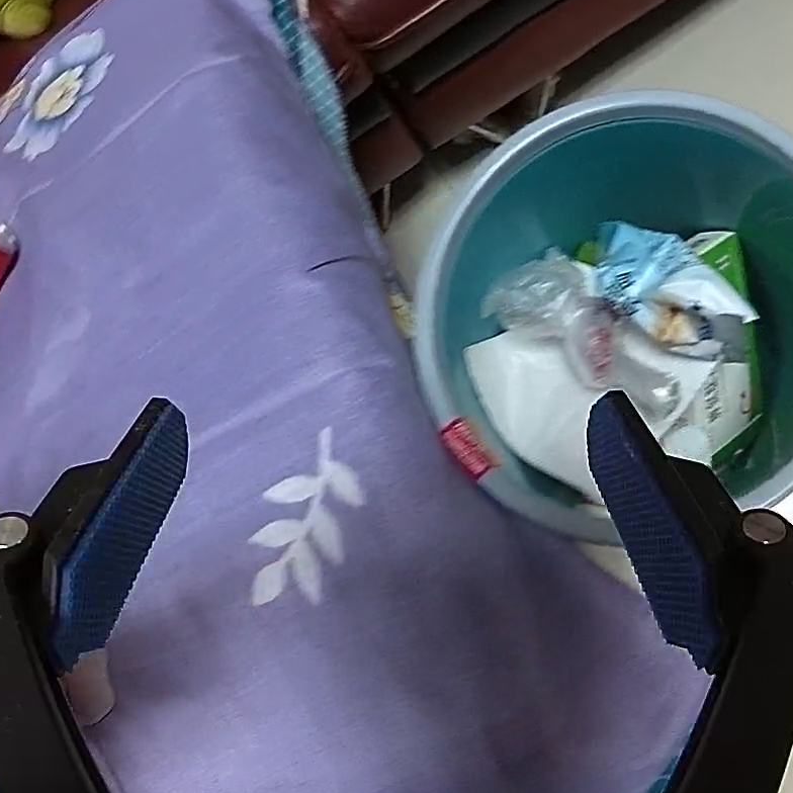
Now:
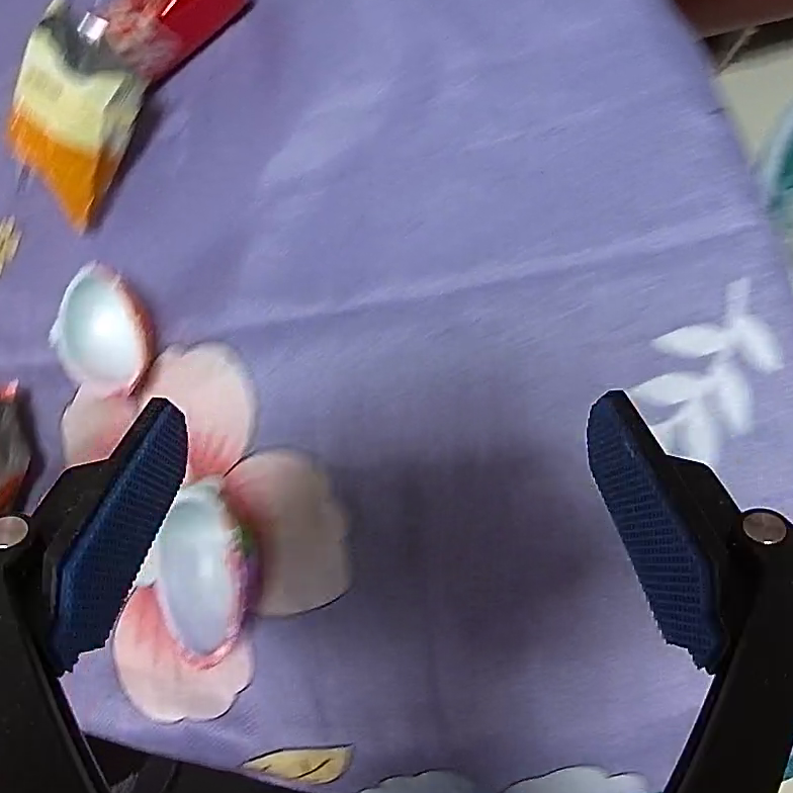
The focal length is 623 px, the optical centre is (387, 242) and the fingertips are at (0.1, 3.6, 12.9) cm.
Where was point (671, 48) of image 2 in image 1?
[279, 217]
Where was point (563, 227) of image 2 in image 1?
[196, 411]
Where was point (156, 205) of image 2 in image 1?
out of view
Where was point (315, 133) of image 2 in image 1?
[51, 365]
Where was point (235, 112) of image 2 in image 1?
[12, 355]
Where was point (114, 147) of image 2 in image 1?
out of view
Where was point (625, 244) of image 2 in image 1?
[238, 415]
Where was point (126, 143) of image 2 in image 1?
out of view
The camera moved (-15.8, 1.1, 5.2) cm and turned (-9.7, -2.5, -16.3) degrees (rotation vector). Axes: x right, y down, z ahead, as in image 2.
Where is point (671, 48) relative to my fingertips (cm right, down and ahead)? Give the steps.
Match in image 1: (279, 217)
Lens distortion: too large to triangulate
Depth: about 25.3 cm
Right of the camera: about 12.9 cm
Down from the camera: about -8.9 cm
From the fingertips = (right, down, depth) - fingertips = (12.9, -8.9, 25.3) - (0.1, 3.6, 12.9) = (12.8, -12.5, 12.4) cm
Would the fingertips close on that exact spot? no
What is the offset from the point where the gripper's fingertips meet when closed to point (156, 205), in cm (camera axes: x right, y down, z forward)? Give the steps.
Match in image 1: out of view, so can't triangulate
Depth: about 31.4 cm
Right of the camera: about -12.2 cm
Down from the camera: about -2.0 cm
From the fingertips = (right, down, depth) - fingertips = (-12.2, -2.0, 31.4) - (0.1, 3.6, 12.9) = (-12.3, -5.6, 18.5) cm
Would the fingertips close on that exact spot? no
